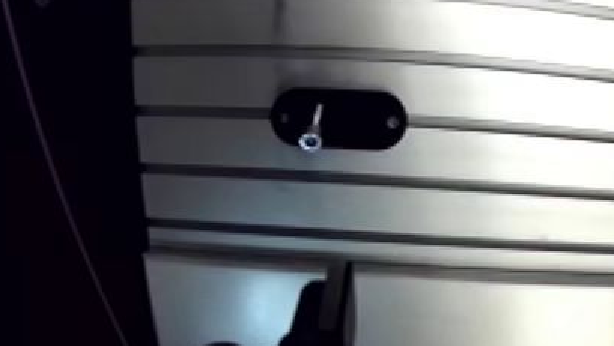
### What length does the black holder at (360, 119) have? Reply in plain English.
I'd say 104 mm.

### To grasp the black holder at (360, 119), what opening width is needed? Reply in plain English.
Something like 46 mm.

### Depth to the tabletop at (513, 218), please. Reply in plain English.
It's about 474 mm away.

